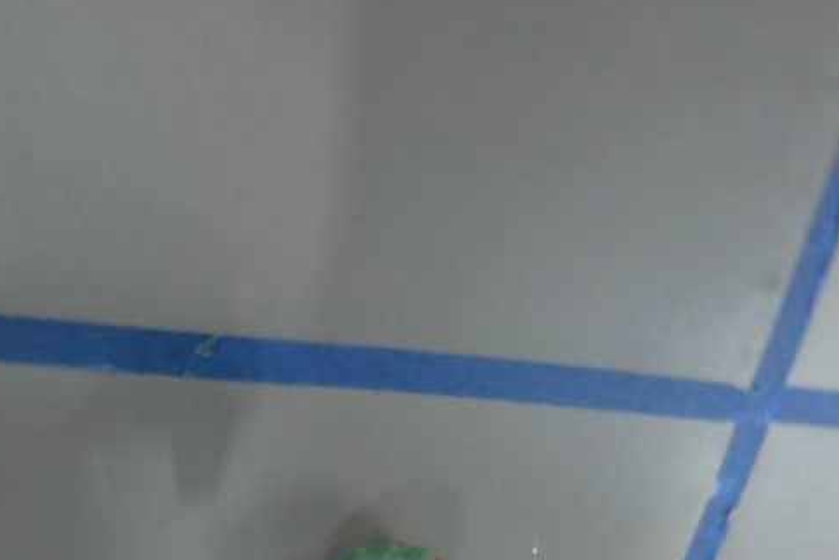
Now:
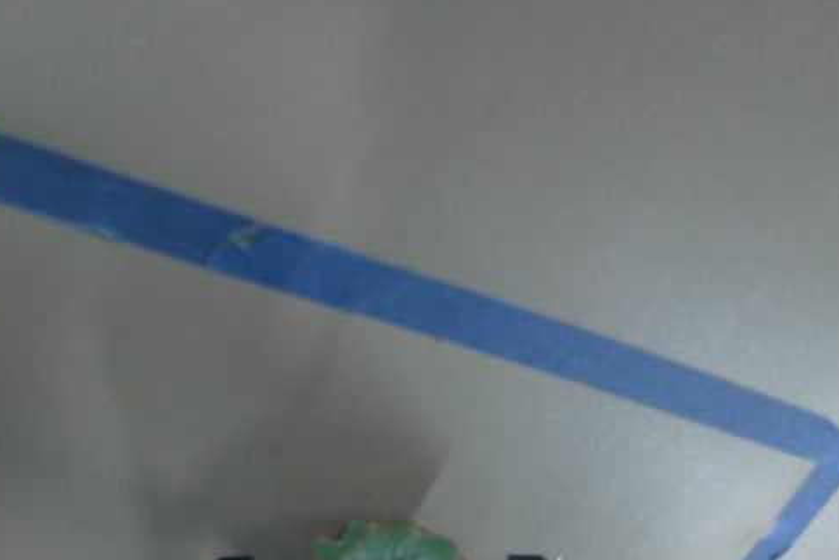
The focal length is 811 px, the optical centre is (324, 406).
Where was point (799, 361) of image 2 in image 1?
[688, 343]
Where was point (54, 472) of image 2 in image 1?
[103, 556]
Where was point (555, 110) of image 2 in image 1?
[417, 202]
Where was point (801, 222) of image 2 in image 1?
[648, 236]
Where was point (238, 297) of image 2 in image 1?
[212, 393]
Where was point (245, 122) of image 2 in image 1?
[186, 267]
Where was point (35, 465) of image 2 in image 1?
[87, 553]
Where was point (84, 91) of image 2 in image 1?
[66, 273]
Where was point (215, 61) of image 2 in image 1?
[155, 231]
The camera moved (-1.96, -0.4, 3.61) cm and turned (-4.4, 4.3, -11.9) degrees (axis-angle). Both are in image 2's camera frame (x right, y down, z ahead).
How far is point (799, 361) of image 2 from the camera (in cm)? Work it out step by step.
In image 1: (688, 343)
Lens distortion: small
With the camera's turn undone = (688, 343) rotated by (4.4, -4.3, 11.9) degrees = (631, 352)
Shift in x = 631 − 799 = -168 px
Pixels from centre = 631 − 324 = 307 px
Depth = (focal length × move right − pixels from centre × move ahead) ÷ shift = (811 × (-1.96) − 307 × 3.61) ÷ (-168) = (-1589.56 − 1108.27) ÷ (-168) = -2697.83 ÷ (-168) = 16.1 cm
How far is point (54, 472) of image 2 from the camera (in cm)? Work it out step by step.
In image 1: (103, 556)
Lens distortion: small
With the camera's turn undone = (103, 556) rotated by (4.4, -4.3, 11.9) degrees = (18, 440)
Shift in x = 18 − 54 = -36 px
Pixels from centre = 18 − 324 = -306 px
Depth = (focal length × move right − pixels from centre × move ahead) ÷ shift = (811 × (-1.96) − (-306) × 3.61) ÷ (-36) = (-1589.56 − (-1104.66)) ÷ (-36) = -484.9 ÷ (-36) = 13.5 cm
